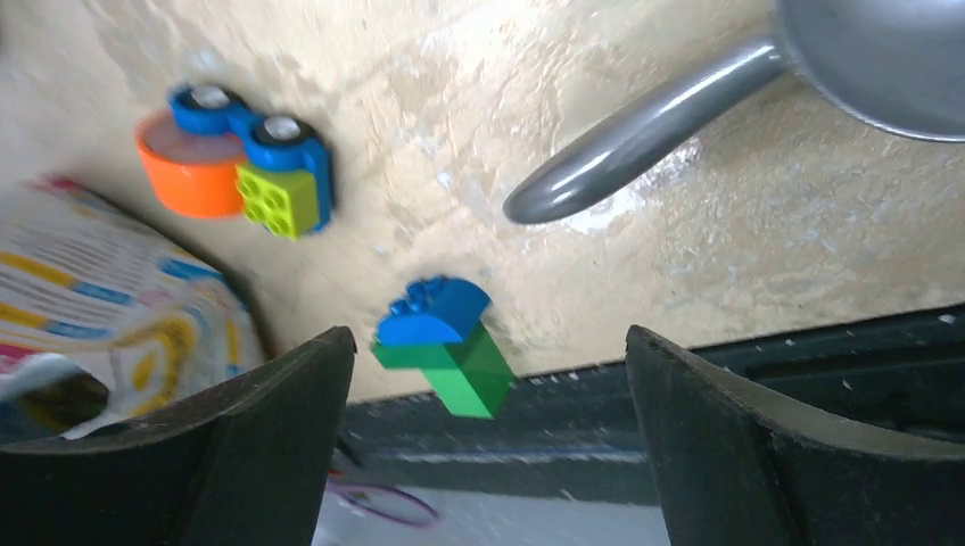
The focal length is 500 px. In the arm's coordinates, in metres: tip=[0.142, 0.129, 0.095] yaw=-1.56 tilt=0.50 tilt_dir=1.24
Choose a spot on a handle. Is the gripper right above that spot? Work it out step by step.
Handle: at (637, 135)
Where the gripper would land: (581, 229)
Offset right in the picture ≈ 0.024 m
Offset up in the picture ≈ 0.062 m
Picture right, in the arm's axes = (cos(yaw), sin(yaw)) = (cos(-1.56), sin(-1.56)) = (0.011, -1.000)
Picture up, in the arm's axes = (-sin(yaw), cos(yaw)) = (1.000, 0.011)
Move = offset right × picture right + offset up × picture up = 0.024 × (0.011, -1.000) + 0.062 × (1.000, 0.011) = (0.062, -0.023) m
New position = tip + move = (0.142, 0.129) + (0.062, -0.023) = (0.204, 0.106) m
Distance to move = √(0.062² + (-0.023)²) = 0.066 m
Lined up (within 0.02 m)? 0.066 ≥ 0.02, so no
